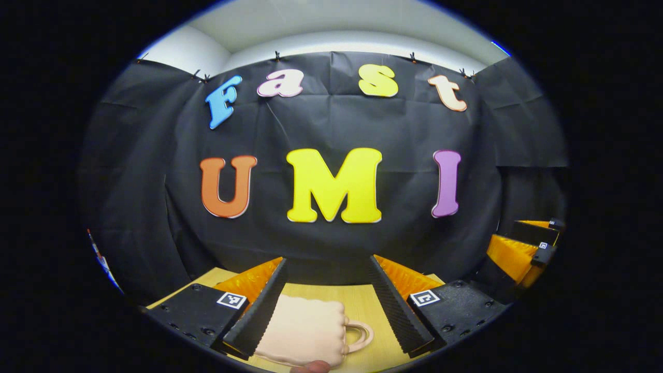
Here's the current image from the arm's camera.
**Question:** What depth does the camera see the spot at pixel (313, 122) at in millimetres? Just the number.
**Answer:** 541

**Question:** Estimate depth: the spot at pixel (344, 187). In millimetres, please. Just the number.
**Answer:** 538

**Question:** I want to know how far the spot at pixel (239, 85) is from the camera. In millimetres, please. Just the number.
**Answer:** 549

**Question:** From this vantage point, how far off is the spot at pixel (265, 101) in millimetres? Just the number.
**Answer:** 544

